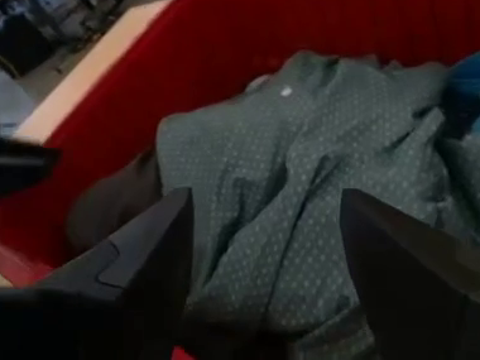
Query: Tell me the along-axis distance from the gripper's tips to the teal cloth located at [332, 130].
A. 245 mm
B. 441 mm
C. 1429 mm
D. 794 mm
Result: A
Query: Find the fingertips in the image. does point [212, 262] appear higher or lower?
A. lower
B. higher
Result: A
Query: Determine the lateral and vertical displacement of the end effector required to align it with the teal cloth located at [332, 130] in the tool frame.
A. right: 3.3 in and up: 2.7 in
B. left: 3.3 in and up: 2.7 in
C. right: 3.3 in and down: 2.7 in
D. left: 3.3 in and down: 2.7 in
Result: C
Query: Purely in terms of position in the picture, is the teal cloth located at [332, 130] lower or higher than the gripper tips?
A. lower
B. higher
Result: B
